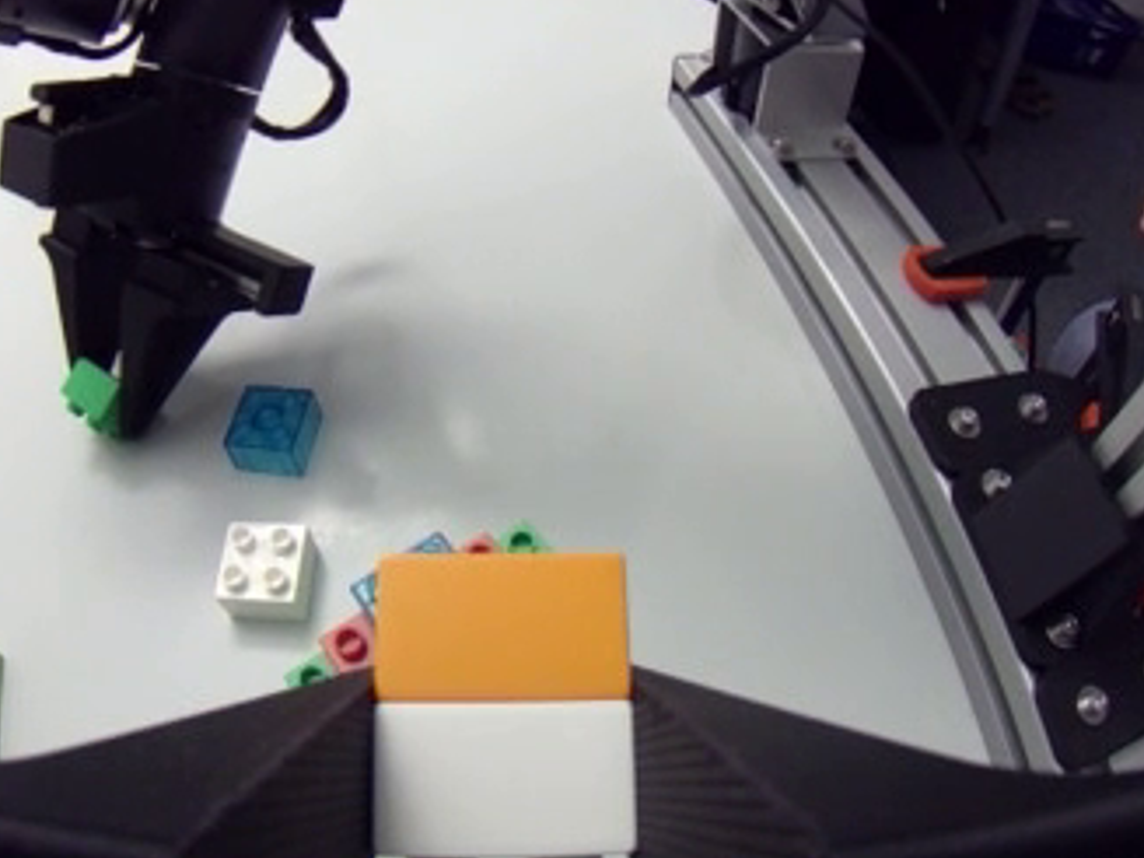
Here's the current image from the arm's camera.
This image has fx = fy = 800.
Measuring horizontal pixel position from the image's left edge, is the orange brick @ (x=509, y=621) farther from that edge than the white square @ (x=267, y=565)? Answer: yes
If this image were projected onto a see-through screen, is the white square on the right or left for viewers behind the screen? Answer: right
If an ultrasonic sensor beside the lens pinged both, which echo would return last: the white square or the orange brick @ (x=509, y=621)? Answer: the white square
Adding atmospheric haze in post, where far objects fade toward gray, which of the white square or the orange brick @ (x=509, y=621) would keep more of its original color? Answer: the orange brick
